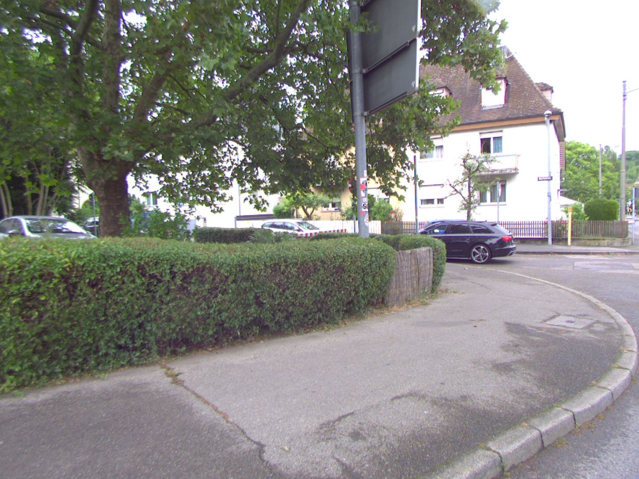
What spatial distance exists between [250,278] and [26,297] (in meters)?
1.94

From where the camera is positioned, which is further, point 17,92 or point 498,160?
point 498,160

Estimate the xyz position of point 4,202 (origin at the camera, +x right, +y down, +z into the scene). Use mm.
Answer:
(-14245, -1605, 20078)

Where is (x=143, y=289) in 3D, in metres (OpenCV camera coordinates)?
(-1.63, 0.45, 4.13)

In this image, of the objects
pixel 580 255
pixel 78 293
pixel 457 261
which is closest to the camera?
pixel 78 293

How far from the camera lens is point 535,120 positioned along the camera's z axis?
24.5 metres

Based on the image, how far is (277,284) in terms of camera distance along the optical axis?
195 inches

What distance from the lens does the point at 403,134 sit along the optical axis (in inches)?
353

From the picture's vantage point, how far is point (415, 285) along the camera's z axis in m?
7.33

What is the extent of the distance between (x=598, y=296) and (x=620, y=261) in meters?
8.39

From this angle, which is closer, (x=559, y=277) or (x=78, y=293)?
(x=78, y=293)

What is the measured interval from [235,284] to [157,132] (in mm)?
3929

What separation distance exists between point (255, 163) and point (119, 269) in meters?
5.11

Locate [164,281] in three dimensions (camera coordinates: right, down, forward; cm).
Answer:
(-139, 36, 399)

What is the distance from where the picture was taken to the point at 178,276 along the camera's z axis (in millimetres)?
4053

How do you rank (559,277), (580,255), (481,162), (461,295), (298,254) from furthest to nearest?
(481,162) → (580,255) → (559,277) → (461,295) → (298,254)

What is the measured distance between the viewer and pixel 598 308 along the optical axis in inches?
279

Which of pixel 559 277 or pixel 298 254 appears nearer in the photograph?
pixel 298 254

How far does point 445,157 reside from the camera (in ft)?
89.1

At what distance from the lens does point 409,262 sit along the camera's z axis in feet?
23.4

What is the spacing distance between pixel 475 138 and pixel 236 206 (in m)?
19.1

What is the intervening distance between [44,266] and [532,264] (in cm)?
1431

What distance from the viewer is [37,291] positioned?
3.44 meters
